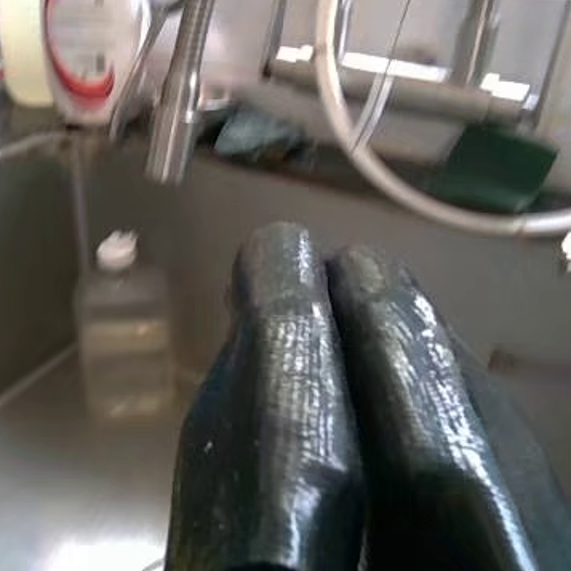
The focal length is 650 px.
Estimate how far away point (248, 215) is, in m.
0.498
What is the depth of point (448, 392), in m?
0.062
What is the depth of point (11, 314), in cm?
55.3
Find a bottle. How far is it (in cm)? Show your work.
Location: (123, 323)
Edges: (79, 329), (168, 321)
Apparent span = sqrt((168 - 79)**2 + (329 - 321)**2) = 89 px
Physical span ~ 7.4 cm
Depth = focal length * physical span / apparent span = 650 * 7.4 / 89 = 54.0 cm
